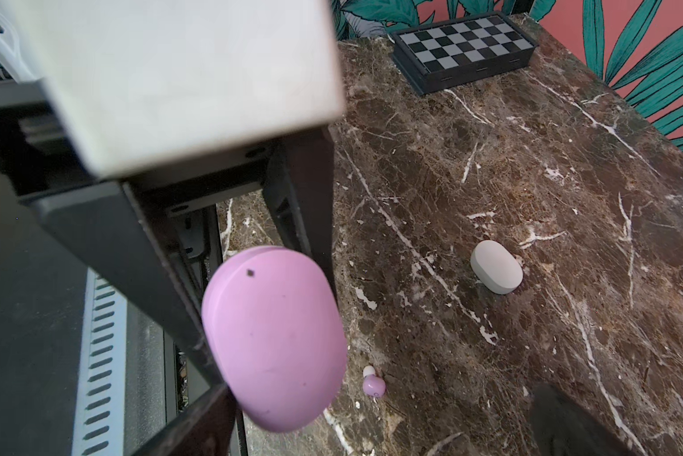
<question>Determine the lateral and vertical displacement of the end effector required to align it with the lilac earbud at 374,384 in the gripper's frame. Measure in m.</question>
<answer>0.004 meters to the left, 0.156 meters down</answer>
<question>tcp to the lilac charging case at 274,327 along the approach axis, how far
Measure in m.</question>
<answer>around 0.012 meters</answer>
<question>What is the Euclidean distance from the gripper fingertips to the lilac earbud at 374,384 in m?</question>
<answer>around 0.200 meters</answer>
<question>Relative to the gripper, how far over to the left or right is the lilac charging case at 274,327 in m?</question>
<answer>0.034 meters to the left</answer>
